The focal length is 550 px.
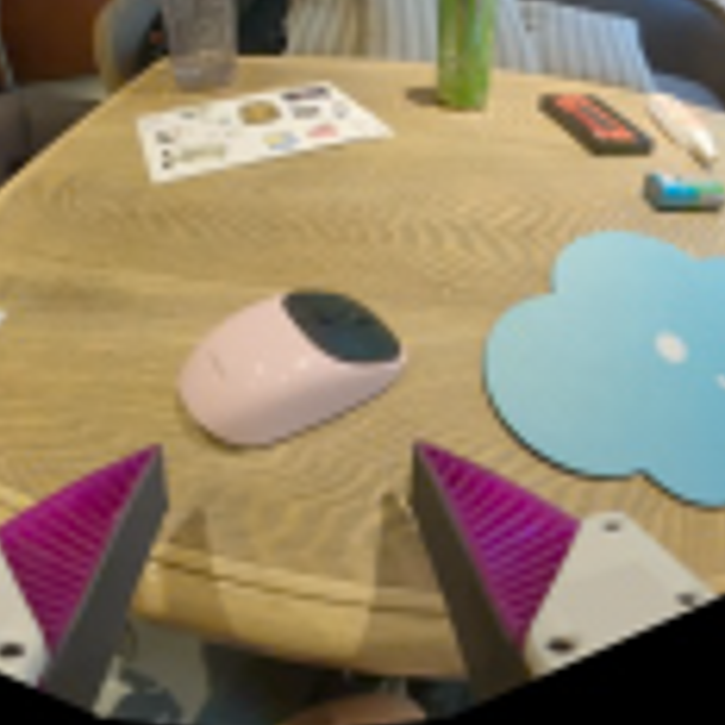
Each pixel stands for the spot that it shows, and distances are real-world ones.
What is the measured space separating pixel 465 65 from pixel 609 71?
2.858ft

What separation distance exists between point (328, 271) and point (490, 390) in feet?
0.41

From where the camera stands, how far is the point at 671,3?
116.1 cm

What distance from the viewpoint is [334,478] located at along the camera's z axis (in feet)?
0.75

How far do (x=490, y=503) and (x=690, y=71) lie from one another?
172.0 centimetres

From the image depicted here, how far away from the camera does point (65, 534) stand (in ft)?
0.34

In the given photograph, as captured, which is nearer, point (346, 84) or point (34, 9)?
point (346, 84)

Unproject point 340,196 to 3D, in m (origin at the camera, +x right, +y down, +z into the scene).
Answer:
(-0.014, -0.119, 0.383)

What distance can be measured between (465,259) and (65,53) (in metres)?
3.57

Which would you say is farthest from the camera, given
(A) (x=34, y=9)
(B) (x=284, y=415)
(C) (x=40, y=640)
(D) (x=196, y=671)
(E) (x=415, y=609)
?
(A) (x=34, y=9)

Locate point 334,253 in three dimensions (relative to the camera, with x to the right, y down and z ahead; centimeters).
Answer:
(-1.7, -6.8, 33.7)

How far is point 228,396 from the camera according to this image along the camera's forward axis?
23.1 centimetres

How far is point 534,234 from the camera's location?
35.6 centimetres

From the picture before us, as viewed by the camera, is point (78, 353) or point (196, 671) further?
point (196, 671)

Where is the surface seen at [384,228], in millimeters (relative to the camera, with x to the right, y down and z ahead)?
(16, -88, 357)

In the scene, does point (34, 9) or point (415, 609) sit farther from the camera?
point (34, 9)

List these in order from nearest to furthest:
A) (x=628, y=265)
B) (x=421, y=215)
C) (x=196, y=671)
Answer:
1. (x=628, y=265)
2. (x=421, y=215)
3. (x=196, y=671)

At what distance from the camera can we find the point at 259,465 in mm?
232

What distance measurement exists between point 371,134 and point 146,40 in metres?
1.10

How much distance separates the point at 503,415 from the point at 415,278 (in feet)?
0.36

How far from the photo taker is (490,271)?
12.90 inches

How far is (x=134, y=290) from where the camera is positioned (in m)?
0.30

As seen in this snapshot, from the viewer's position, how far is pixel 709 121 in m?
0.55
